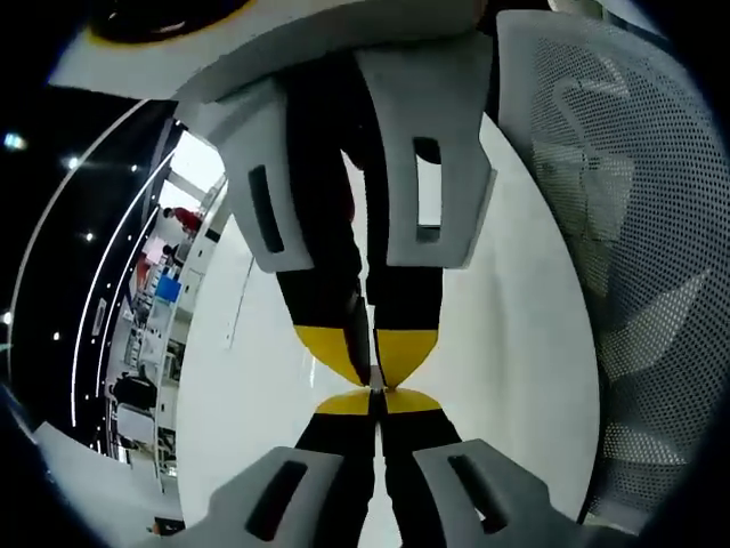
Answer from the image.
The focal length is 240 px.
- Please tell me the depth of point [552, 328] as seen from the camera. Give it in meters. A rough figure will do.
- 0.14 meters
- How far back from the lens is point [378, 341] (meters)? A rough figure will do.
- 0.08 meters
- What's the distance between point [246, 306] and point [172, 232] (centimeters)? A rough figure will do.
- 486 centimeters
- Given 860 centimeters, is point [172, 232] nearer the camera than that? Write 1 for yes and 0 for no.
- 1
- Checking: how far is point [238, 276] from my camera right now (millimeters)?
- 581 millimeters
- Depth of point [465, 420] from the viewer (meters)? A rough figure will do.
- 0.15 meters
